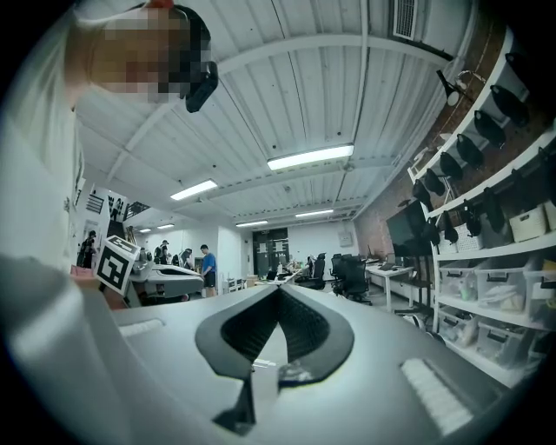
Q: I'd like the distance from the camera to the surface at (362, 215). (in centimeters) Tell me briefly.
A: The surface at (362, 215) appears at a camera distance of 387.5cm.
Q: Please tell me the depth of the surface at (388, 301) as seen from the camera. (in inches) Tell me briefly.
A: The camera is separated from the surface at (388, 301) by 62.7in.
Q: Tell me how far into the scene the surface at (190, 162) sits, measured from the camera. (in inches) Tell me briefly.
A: Along the camera's viewing axis, the surface at (190, 162) is 74.1in out.
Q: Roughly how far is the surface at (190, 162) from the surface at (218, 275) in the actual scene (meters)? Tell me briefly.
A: The estimated distance from the surface at (218, 275) to the surface at (190, 162) is 3.209m.
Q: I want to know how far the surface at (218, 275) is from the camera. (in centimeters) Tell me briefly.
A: The camera is separated from the surface at (218, 275) by 361.2cm.
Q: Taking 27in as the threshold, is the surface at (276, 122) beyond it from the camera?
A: Yes.
